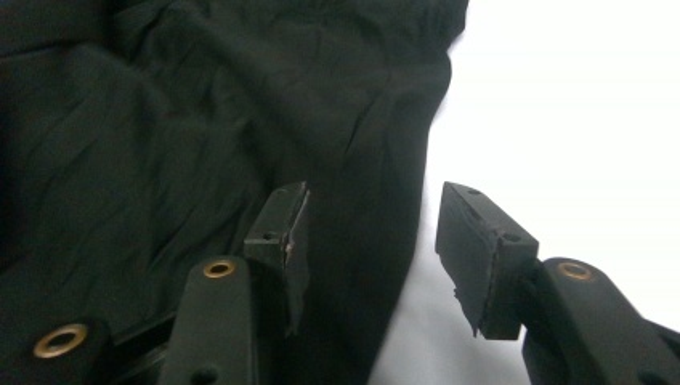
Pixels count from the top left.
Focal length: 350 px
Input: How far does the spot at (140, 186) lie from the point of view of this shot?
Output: Roughly 7.2 inches.
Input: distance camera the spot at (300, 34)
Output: Roughly 8.6 inches.
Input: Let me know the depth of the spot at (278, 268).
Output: Roughly 2.8 inches.
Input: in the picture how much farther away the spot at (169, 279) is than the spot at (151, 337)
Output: Roughly 4.0 inches.
